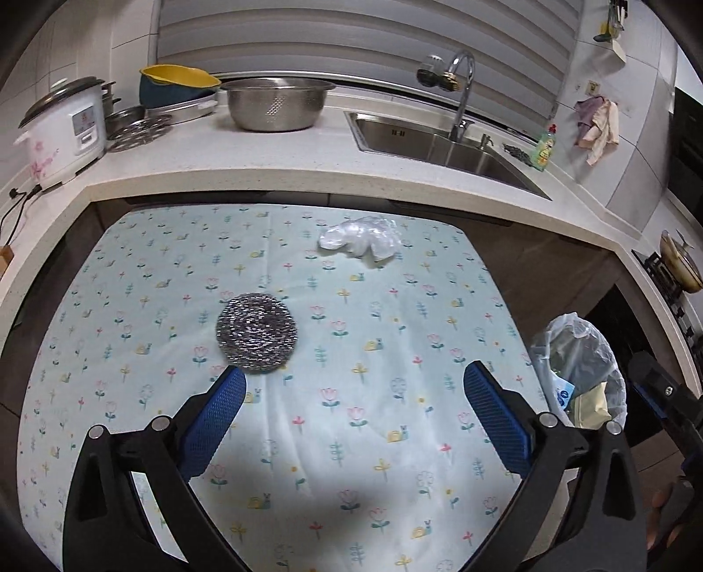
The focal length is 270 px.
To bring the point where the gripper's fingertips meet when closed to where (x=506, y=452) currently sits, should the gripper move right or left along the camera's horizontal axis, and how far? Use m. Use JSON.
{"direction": "right", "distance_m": 0.051}

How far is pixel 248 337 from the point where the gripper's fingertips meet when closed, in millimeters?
131

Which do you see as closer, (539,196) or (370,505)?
(370,505)

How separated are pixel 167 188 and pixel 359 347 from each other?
1.351 feet

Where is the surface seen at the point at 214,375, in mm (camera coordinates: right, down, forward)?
(-132, 86, 226)

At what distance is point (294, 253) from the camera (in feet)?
1.175

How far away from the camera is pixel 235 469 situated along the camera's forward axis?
171mm

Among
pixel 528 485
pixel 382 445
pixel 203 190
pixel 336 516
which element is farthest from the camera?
pixel 203 190

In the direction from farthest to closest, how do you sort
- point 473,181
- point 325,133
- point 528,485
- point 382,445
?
point 325,133
point 473,181
point 382,445
point 528,485

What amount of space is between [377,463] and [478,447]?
0.104 meters

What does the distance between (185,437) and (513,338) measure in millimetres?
369

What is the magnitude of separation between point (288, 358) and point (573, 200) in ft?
3.473

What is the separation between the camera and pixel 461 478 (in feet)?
0.618

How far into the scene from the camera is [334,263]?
35.6cm

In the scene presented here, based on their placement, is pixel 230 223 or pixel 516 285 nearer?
pixel 230 223

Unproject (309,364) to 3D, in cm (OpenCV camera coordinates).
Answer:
(-4.2, 7.7, 25.3)

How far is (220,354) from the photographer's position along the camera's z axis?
24.3 centimetres

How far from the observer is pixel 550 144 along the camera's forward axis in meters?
0.763

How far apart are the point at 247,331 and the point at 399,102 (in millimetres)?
943

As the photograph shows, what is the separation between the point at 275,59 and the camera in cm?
65.2

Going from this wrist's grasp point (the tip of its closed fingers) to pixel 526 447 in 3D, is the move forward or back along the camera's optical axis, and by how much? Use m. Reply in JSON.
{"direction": "back", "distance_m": 0.073}

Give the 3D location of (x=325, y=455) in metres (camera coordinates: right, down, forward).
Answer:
(-0.023, 0.143, 0.196)

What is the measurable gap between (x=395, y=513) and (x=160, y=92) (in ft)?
3.131

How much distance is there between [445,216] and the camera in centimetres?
49.3

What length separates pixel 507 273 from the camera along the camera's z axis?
2.167 feet

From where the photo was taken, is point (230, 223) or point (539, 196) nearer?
point (230, 223)

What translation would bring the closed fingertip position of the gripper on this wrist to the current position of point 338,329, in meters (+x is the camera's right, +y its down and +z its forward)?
(-0.014, 0.012, 0.156)
